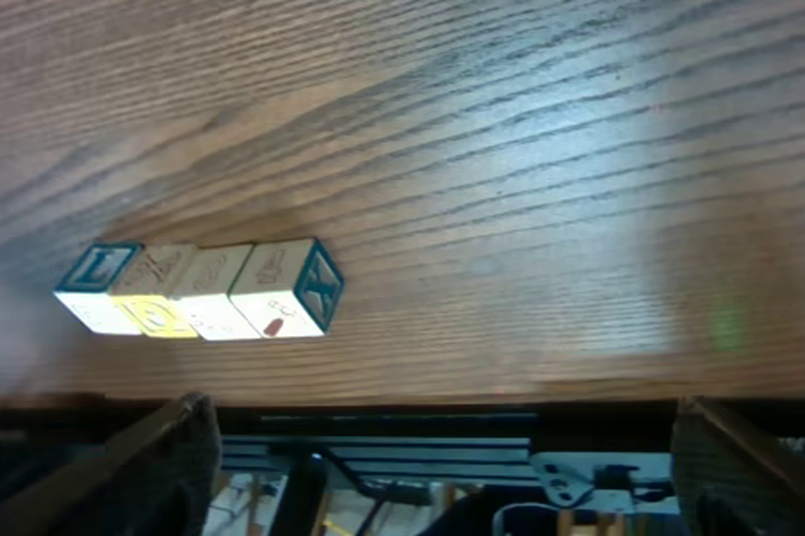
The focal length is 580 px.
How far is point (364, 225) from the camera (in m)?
0.231
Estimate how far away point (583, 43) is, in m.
0.161
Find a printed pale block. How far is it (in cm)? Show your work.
Pixel: (200, 296)
Endpoints: (209, 250), (218, 338)
Size in pixels = √((218 - 209)² + (338 - 250)²) = 88 px
Physical size ≈ 3.9 cm
Depth = focal length × physical size / size in pixels = 580 × 3.9 / 88 = 25.7 cm
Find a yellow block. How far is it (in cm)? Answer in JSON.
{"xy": [152, 312], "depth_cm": 25.2}
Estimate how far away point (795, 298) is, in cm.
21.6
